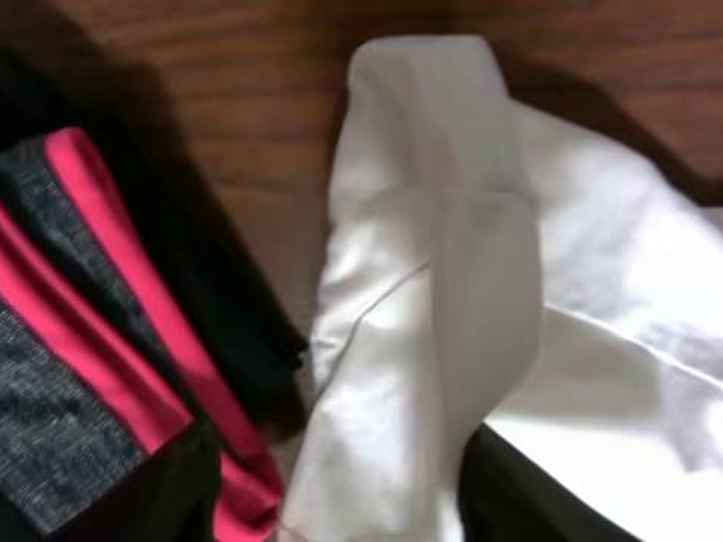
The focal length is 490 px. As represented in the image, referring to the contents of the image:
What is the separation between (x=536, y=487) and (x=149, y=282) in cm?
12.5

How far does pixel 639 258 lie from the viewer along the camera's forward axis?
0.152m

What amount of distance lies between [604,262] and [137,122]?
6.68 inches

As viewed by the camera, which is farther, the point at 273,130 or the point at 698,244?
the point at 273,130

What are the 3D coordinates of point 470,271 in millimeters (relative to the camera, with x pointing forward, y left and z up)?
(127, -28, 0)

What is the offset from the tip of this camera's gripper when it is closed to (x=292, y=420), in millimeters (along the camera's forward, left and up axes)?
(108, 23, -29)

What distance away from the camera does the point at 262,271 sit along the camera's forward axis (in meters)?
0.188

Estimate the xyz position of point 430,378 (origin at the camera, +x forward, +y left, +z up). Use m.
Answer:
(0.154, -0.021, -0.034)

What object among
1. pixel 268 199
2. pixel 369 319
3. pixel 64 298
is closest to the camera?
pixel 64 298

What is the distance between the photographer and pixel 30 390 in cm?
13.2

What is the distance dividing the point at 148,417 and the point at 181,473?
0.083 meters

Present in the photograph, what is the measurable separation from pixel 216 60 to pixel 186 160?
0.123ft

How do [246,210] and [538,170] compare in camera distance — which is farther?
[246,210]

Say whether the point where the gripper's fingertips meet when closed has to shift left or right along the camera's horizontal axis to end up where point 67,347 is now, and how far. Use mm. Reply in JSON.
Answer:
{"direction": "left", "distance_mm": 77}

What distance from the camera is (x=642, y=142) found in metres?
0.161

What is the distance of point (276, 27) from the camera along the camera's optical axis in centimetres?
16.6

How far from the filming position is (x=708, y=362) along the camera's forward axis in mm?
156

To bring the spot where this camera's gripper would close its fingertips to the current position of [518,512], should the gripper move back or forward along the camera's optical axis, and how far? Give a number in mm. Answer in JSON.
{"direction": "back", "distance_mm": 30}

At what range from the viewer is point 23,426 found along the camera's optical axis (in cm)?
13.3

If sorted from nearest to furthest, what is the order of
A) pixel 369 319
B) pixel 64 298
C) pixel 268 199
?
pixel 64 298 < pixel 369 319 < pixel 268 199

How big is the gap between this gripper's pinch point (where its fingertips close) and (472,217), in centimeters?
7.0

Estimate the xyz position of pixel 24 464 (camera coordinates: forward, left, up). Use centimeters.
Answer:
(13.4, 9.6, -5.5)

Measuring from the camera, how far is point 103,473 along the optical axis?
0.139 metres

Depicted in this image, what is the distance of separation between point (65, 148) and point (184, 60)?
6.1 cm

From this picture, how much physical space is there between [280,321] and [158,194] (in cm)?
6.6

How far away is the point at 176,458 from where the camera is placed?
73 mm

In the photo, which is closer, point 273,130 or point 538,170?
point 538,170
